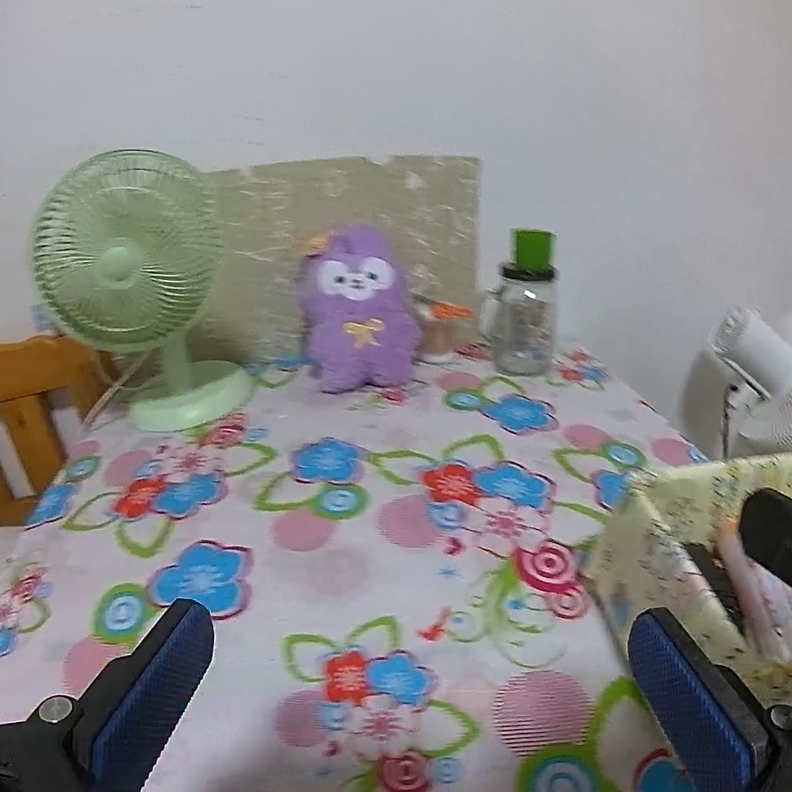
**Question:** Leave the leftmost of the two items and take the other. Which one gets taken, the purple plush toy or the green lid?
**Answer:** the green lid

**Question:** Hooking the green desk fan and towing it leftward across the picture would take it which way, away from the centre or toward the centre?
**Answer:** away from the centre

**Question:** If this photo were mirrored by mistake, on which side of the purple plush toy would the green desk fan appear, left or right?
**Answer:** right

**Question:** Which of the purple plush toy or the green desk fan could the wrist camera touch with a longer straight move?
**Answer:** the purple plush toy

**Question:** Sorting items by how far they are from the camera, closest first, does the purple plush toy come after the green desk fan?
**Answer:** yes

